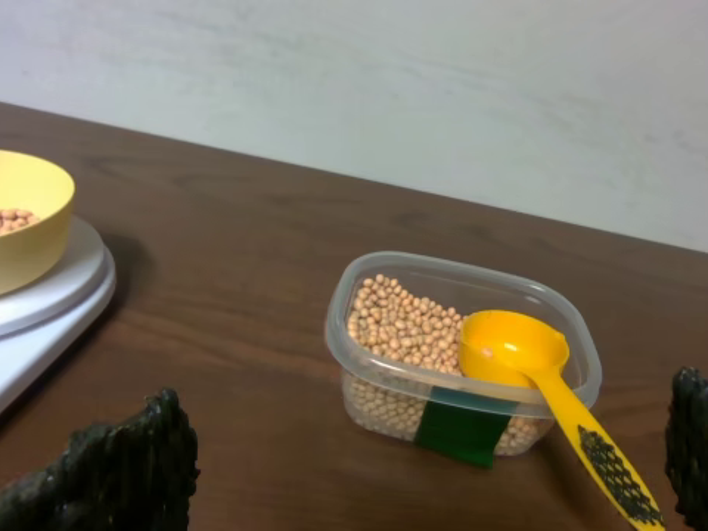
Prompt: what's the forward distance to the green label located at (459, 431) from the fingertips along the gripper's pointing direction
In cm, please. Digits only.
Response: 13.4

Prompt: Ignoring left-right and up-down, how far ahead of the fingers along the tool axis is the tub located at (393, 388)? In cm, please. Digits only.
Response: 12.2

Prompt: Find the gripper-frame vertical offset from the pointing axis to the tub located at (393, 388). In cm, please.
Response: down: 8.7

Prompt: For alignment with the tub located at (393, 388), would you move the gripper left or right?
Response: left

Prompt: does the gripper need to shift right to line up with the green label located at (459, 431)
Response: yes

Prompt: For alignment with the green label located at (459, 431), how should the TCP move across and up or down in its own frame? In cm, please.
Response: right: 2.3, then down: 12.7

